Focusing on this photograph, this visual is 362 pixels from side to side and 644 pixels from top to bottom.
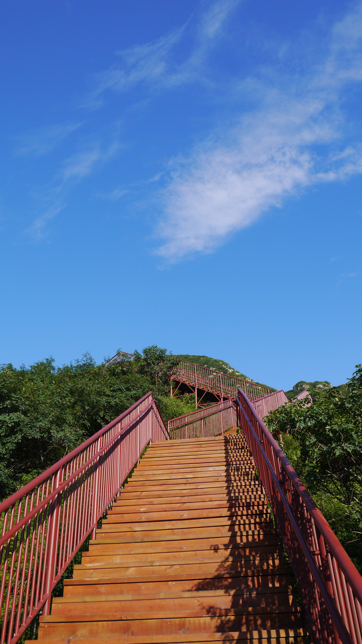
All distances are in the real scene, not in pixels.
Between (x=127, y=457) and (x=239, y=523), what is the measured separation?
2.63 m

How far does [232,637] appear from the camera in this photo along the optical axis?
315cm

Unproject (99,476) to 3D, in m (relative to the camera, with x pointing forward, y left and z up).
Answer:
(5.44, 1.07, -2.04)

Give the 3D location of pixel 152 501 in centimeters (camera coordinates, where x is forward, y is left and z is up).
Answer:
(591, 41, -258)

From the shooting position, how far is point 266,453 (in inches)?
203

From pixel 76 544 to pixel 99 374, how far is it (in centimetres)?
1594

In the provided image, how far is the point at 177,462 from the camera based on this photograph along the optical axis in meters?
7.64

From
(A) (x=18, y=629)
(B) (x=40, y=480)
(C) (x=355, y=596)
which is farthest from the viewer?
(B) (x=40, y=480)

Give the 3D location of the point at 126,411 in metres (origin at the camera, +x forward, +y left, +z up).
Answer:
(7.18, 0.95, -1.55)

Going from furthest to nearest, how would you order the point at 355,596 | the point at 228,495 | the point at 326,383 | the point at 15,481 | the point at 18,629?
the point at 326,383, the point at 15,481, the point at 228,495, the point at 18,629, the point at 355,596

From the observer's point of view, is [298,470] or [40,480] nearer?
[40,480]

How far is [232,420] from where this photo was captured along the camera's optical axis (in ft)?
59.1

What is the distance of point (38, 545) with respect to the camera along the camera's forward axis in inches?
142

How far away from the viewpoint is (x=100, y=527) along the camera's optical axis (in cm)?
680

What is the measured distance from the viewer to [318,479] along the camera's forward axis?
20.4ft

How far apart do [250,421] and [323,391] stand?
4.53 metres

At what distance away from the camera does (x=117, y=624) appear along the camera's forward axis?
3.45 m

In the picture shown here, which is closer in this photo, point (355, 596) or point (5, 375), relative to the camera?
point (355, 596)

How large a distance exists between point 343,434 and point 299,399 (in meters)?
1.85

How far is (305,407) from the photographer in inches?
276

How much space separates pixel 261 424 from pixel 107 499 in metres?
2.36

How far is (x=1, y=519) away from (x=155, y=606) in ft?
23.8

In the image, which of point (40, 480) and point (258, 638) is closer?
point (258, 638)
